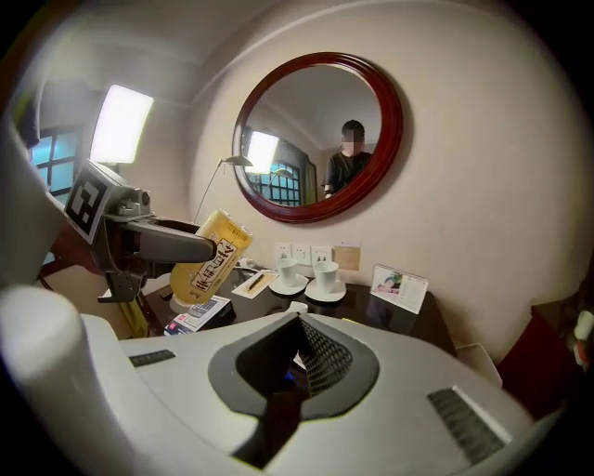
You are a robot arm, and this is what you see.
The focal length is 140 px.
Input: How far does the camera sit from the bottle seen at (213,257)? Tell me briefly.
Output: In camera coordinates, the bottle seen at (213,257) has a depth of 5.1 inches.
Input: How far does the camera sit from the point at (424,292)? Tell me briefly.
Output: In camera coordinates, the point at (424,292) has a depth of 11.5 inches.
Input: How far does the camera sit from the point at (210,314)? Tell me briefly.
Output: In camera coordinates, the point at (210,314) has a depth of 13.4 inches.
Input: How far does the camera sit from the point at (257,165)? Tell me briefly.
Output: In camera coordinates, the point at (257,165) has a depth of 24.1 inches.
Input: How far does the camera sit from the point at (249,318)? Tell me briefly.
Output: In camera coordinates, the point at (249,318) has a depth of 15.0 inches.
